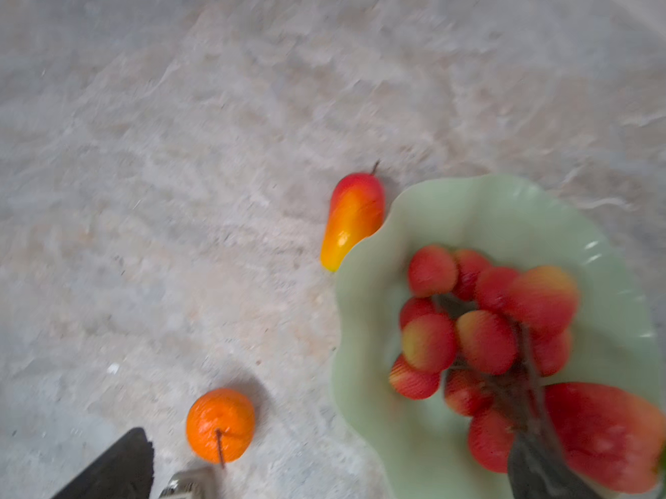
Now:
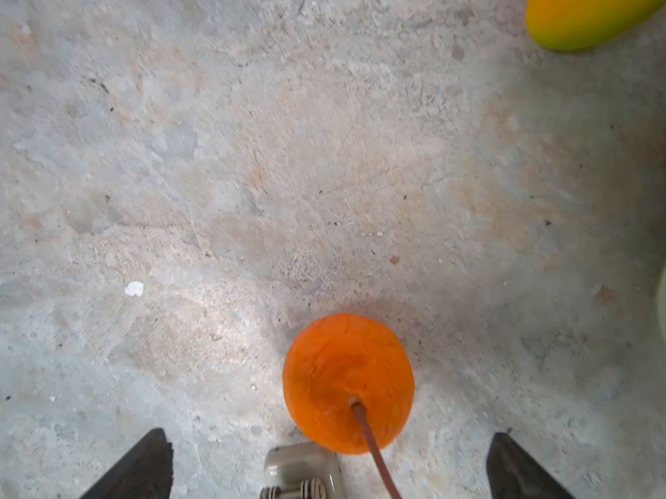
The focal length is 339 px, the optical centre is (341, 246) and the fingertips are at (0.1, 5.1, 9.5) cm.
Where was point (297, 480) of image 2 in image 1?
[185, 484]
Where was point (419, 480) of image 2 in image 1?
[260, 495]
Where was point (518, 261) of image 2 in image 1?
[319, 367]
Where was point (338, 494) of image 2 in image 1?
out of view
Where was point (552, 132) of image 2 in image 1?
[337, 305]
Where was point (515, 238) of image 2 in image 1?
[318, 355]
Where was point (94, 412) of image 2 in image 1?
[68, 445]
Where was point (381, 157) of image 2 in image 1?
[256, 309]
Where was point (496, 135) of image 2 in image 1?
[312, 304]
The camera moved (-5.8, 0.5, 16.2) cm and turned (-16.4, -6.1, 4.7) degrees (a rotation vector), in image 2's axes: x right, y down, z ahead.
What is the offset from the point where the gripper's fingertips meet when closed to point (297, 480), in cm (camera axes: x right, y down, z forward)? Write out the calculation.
Match in image 1: (185, 484)
Lens distortion: small, but non-square pixels can throw off triangulation
Depth ≈ 14.6 cm
Right of the camera ≈ -1.9 cm
Down from the camera ≈ 9.4 cm
From the fingertips = (right, down, depth) − fingertips = (-1.9, 9.4, 14.6) − (0.1, 5.1, 9.5) = (-2.0, 4.3, 5.1) cm
Between the fingers? no
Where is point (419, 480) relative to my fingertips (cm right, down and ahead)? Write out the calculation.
Match in image 1: (260, 495)
Lens distortion: small, but non-square pixels can throw off triangulation
Depth ≈ 15.4 cm
Right of the camera ≈ 3.5 cm
Down from the camera ≈ 9.9 cm
From the fingertips = (right, down, depth) − fingertips = (3.5, 9.9, 15.4) − (0.1, 5.1, 9.5) = (3.4, 4.8, 5.9) cm
Between the fingers? no
